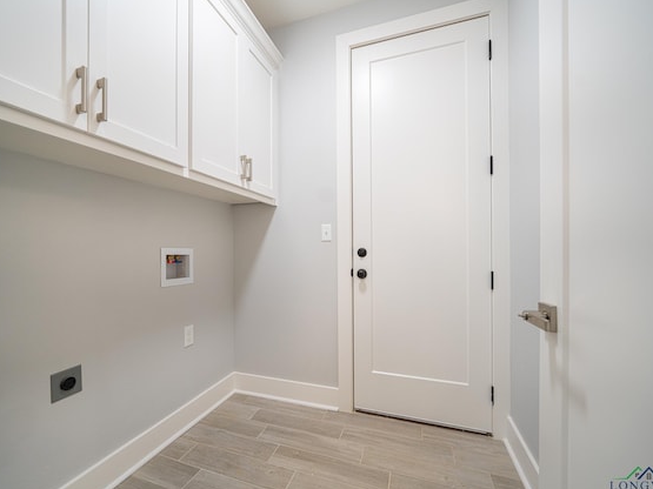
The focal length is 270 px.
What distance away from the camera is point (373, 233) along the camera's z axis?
1730 millimetres

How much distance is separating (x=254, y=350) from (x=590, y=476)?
5.69ft

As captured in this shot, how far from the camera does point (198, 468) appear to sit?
47.8 inches

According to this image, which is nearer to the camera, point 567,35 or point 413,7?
point 567,35

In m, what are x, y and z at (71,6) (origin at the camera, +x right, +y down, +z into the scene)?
(-0.73, -0.68, 0.74)

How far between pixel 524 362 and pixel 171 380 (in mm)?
1788

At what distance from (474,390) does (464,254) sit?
763mm

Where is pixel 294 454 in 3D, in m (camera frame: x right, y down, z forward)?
(-0.16, 1.04, 1.33)

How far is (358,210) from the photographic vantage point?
176 cm

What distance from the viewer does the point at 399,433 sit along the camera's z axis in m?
1.53

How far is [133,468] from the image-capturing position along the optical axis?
1186 millimetres

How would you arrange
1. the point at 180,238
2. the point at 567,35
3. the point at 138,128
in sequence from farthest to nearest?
1. the point at 180,238
2. the point at 138,128
3. the point at 567,35

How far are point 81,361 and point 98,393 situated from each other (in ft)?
0.56

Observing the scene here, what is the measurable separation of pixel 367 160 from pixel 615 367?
4.77 ft

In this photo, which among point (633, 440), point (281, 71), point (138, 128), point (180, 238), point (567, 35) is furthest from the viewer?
point (281, 71)

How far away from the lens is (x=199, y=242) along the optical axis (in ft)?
5.46

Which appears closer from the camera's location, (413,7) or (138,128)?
(138,128)

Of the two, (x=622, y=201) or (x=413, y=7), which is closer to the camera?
(x=622, y=201)

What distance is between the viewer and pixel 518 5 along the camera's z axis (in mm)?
1378

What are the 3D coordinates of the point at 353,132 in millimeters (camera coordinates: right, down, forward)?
(164, -724, 1765)

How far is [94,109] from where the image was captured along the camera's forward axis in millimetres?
799

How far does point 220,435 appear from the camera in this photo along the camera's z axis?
56.9 inches

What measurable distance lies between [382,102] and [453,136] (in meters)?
0.47
